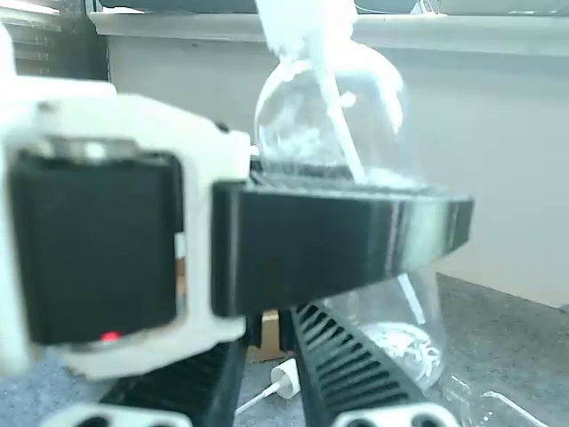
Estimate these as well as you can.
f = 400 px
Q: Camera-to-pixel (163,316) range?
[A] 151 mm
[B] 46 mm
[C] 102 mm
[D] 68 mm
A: D
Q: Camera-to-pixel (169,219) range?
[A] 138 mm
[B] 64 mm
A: B
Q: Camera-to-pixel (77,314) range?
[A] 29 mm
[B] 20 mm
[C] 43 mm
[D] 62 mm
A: D
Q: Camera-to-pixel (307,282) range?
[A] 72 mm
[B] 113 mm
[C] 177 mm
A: A
